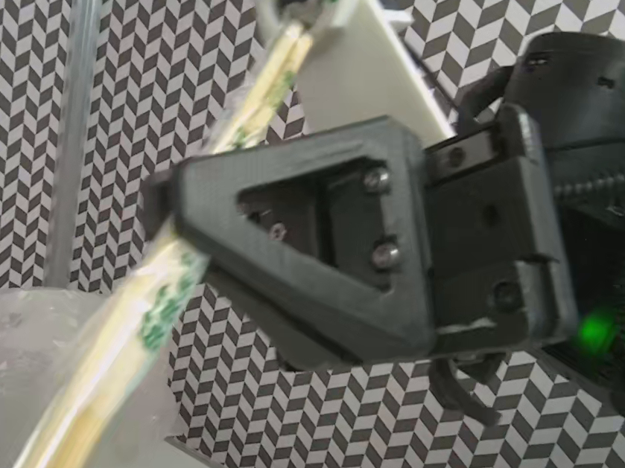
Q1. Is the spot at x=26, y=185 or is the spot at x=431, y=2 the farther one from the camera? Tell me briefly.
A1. The more distant is the spot at x=26, y=185.

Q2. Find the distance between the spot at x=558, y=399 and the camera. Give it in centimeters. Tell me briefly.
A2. Looks like 61.4 cm.

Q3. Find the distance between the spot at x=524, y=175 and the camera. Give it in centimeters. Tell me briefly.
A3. It's roughly 15.0 cm from the lens.

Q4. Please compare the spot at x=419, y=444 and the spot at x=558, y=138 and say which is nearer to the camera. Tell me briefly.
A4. Closer: the spot at x=558, y=138

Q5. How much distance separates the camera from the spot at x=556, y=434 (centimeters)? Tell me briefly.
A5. 61.9 cm, roughly.

